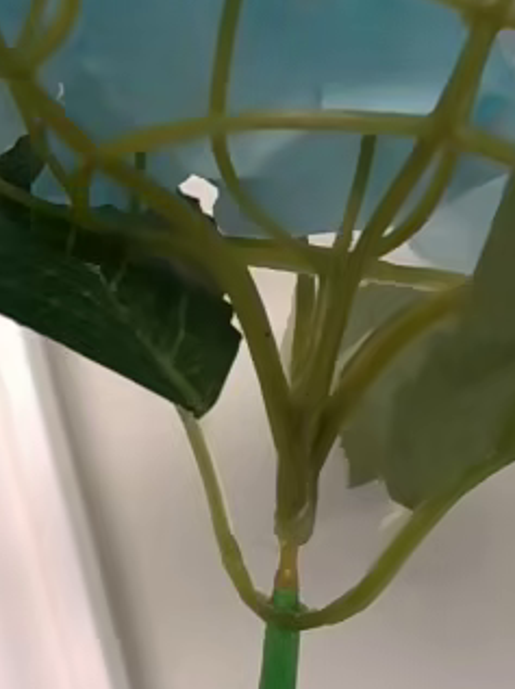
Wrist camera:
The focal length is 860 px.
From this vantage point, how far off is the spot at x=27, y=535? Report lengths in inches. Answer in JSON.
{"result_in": 13.3}
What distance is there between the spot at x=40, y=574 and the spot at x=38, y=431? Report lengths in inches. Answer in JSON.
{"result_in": 2.2}
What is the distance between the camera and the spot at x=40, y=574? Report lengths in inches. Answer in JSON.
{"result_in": 13.3}
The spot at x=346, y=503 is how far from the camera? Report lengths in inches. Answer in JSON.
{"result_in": 14.3}
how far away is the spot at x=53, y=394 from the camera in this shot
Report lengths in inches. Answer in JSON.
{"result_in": 13.8}
